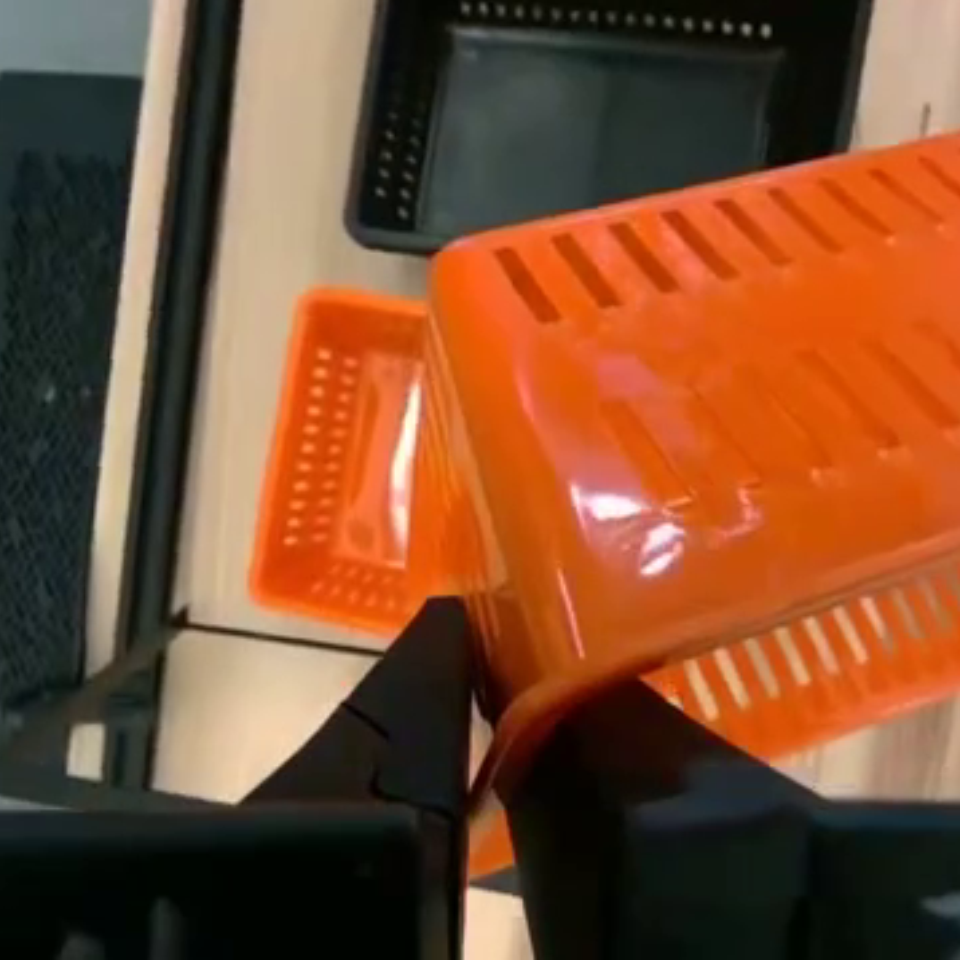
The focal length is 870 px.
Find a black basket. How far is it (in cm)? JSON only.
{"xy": [559, 103], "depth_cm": 34.3}
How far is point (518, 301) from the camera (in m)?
0.096
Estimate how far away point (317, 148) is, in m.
0.373
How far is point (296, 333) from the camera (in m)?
0.304
